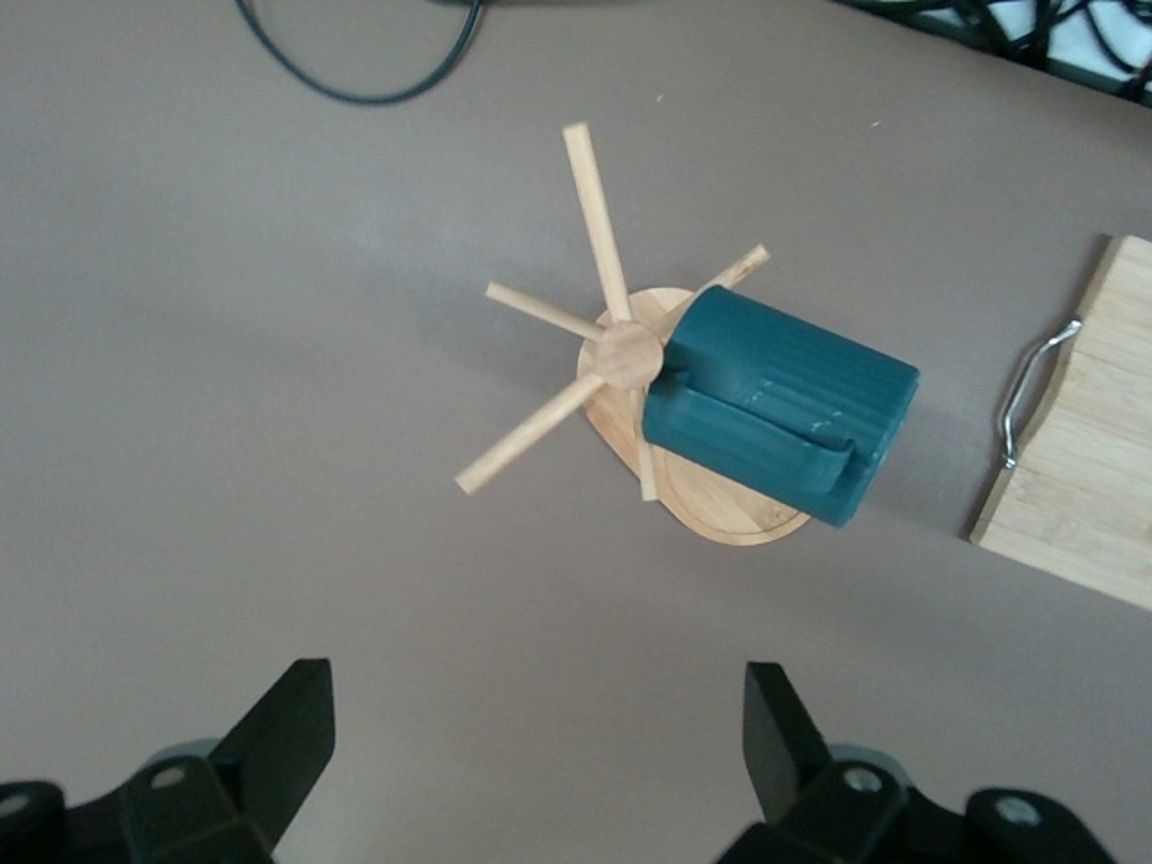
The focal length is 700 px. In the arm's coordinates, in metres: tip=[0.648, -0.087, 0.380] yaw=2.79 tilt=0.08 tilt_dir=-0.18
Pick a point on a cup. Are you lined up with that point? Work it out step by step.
Cup: pixel (780, 425)
Spot straight below the gripper: (606, 468)
Gap right in the picture ≈ 0.081 m
Gap up in the picture ≈ 0.054 m
Picture right, in the arm's axes = (cos(yaw), sin(yaw)) = (cos(2.79), sin(2.79)) = (-0.939, 0.344)
Picture up, in the arm's axes = (-sin(yaw), cos(yaw)) = (-0.344, -0.939)
Move = gap right × picture right + gap up × picture up = 0.081 × (-0.939, 0.344) + 0.054 × (-0.344, -0.939) = (-0.095, -0.023) m
Target = tip + move = (0.648, -0.087) + (-0.095, -0.023) = (0.553, -0.110) m
Length of the move = √((-0.095)² + (-0.023)²) = 0.098 m
Lined up (within 0.02 m)? 0.098 ≥ 0.02, so no
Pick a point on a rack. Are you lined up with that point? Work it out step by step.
Rack: pixel (621, 344)
Spot straight below the gripper: (606, 468)
Gap right in the picture ≈ 0.020 m
Gap up in the picture ≈ 0.086 m
Picture right, in the arm's axes = (cos(yaw), sin(yaw)) = (cos(2.79), sin(2.79)) = (-0.939, 0.344)
Picture up, in the arm's axes = (-sin(yaw), cos(yaw)) = (-0.344, -0.939)
Move = gap right × picture right + gap up × picture up = 0.020 × (-0.939, 0.344) + 0.086 × (-0.344, -0.939) = (-0.048, -0.074) m
Target = tip + move = (0.648, -0.087) + (-0.048, -0.074) = (0.600, -0.161) m
Length of the move = √((-0.048)² + (-0.074)²) = 0.088 m
Lined up (within 0.02 m)? 0.088 ≥ 0.02, so no
